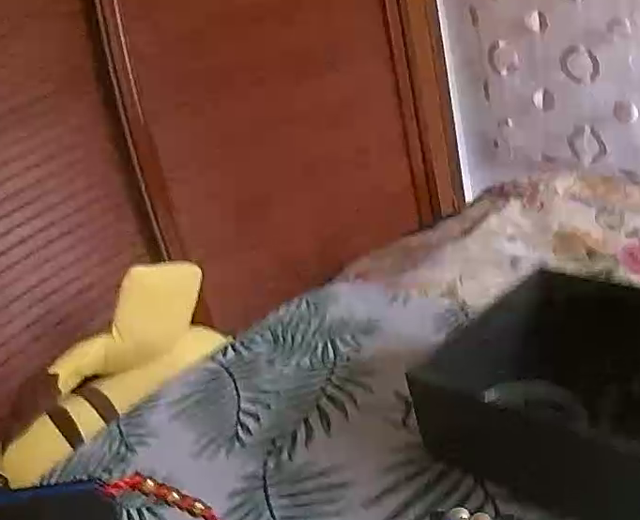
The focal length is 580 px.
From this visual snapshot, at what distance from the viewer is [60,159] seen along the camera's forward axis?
887 millimetres

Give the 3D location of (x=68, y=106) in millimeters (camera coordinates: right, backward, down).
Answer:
(-427, -884, -270)

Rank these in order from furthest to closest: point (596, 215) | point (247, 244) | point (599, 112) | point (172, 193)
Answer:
point (599, 112) → point (596, 215) → point (247, 244) → point (172, 193)

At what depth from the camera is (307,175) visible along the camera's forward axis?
4.013 ft

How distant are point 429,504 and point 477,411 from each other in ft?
0.196

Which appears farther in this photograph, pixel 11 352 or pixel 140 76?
pixel 140 76

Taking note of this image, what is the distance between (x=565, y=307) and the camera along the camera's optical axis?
1.054 ft

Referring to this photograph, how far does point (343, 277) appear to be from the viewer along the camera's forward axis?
1.125 m

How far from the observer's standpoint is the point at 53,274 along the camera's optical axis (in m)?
0.895

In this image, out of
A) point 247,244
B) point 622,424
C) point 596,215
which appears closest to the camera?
point 622,424

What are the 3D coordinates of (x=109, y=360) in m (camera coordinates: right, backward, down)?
(-0.268, -0.687, 0.111)

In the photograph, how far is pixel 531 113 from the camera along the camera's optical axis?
7.093 feet

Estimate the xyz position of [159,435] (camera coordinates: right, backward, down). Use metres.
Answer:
(-0.121, -0.395, 0.118)

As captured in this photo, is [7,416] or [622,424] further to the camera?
[7,416]

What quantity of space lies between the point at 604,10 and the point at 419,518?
207.4 cm

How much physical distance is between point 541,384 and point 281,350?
21.7 cm

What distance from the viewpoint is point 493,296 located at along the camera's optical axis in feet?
3.205

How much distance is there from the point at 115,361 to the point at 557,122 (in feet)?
6.362

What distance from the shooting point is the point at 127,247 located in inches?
38.88

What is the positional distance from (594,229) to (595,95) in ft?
3.341

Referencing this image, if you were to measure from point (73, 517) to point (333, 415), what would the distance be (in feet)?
0.668

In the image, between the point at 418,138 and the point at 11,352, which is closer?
the point at 11,352

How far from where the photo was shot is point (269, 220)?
1.166 meters
